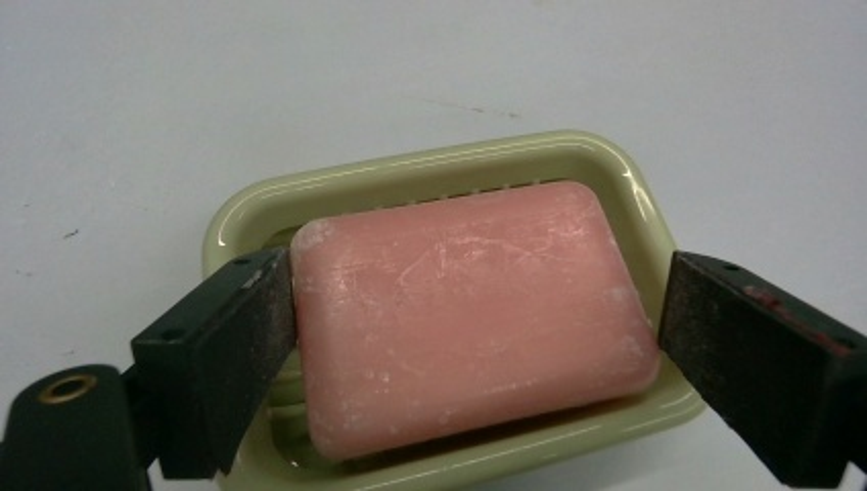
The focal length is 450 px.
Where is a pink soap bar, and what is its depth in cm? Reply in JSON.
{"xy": [473, 328], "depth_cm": 9.3}
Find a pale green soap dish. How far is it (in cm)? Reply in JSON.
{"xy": [260, 217], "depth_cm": 12.0}
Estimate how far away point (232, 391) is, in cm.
6.8
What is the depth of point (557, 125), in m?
0.174
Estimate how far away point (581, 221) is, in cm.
10.4
